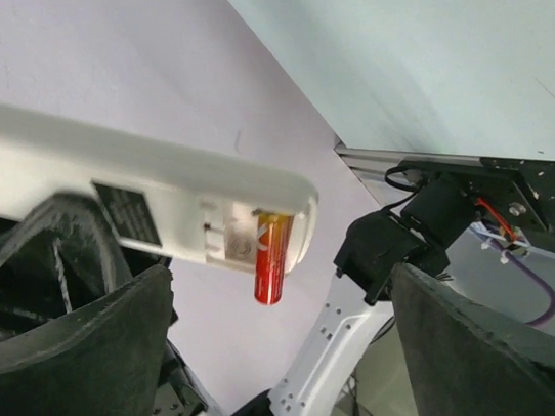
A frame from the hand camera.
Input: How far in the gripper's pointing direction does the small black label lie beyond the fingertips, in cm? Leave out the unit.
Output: 1.2
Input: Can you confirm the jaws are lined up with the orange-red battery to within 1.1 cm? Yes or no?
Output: no
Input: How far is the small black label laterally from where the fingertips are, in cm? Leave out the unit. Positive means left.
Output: 5.0
